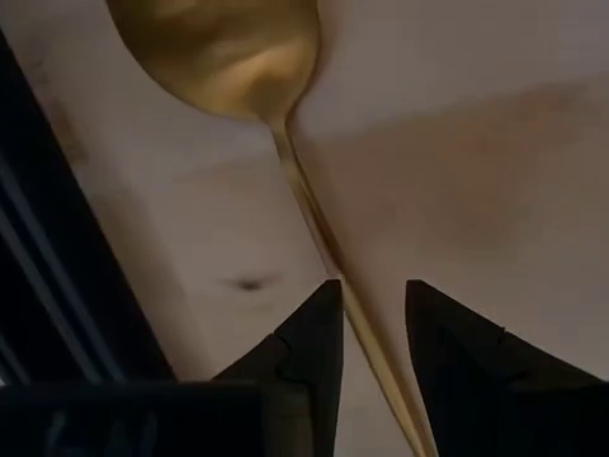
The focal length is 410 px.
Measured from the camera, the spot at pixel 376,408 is 169 millimeters away.
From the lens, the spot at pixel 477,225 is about 121 millimeters away.
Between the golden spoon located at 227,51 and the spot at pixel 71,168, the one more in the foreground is the golden spoon located at 227,51.
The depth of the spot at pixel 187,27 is 122 millimeters.
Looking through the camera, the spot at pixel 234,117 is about 128 millimeters away.
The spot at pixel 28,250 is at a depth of 167 millimeters.
